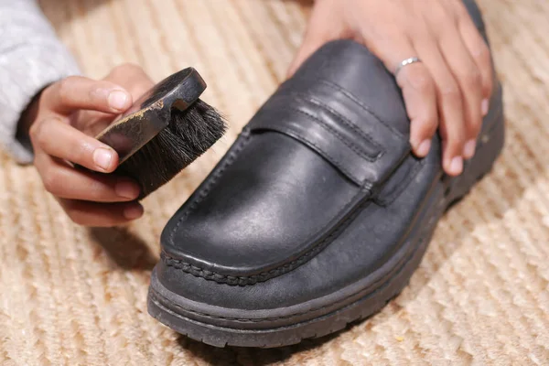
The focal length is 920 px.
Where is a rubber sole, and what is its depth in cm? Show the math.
Position in the image: (359, 302)
Opposite edges: (199, 340), (501, 145)
Apparent size = sqrt((501 - 199)^2 + (340 - 145)^2) = 359 px
Real size: about 19.5 cm
Depth = focal length * real size / apparent size = 920 * 19.5 / 359 = 50.0 cm
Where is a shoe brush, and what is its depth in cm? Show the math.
Position in the image: (164, 131)
Opposite edges: (121, 174), (205, 83)
Apparent size = sqrt((205 - 121)^2 + (174 - 83)^2) = 124 px
Real size: about 6.2 cm
Depth = focal length * real size / apparent size = 920 * 6.2 / 124 = 46.0 cm
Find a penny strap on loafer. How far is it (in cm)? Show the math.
Position in the image: (335, 129)
Opposite edges: (271, 98), (399, 162)
Apparent size = sqrt((399 - 271)^2 + (162 - 98)^2) = 143 px
Real size: about 8.0 cm
Depth = focal length * real size / apparent size = 920 * 8.0 / 143 = 51.5 cm
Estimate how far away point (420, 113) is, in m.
0.529
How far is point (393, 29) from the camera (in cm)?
55.4
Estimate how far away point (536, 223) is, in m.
0.582
